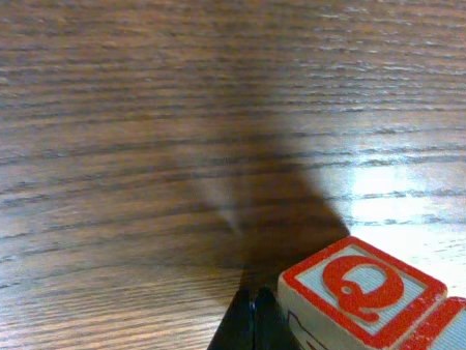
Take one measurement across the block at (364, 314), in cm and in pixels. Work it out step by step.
Actual size ~ 2.9 cm
Opposite edges: (302, 262), (399, 343)
Size in pixels = sqrt((399 - 302)**2 + (343 - 262)**2) = 126 px
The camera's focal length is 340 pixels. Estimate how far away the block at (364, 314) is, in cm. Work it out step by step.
Distance = focal length * actual size / size in pixels = 340 * 2.9 / 126 = 7.8 cm
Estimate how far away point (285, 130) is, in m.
0.080
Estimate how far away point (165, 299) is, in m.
0.090
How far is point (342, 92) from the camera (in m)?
0.081
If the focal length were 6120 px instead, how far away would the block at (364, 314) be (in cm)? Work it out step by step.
Distance = focal length * actual size / size in pixels = 6120 * 2.9 / 126 = 140.9 cm
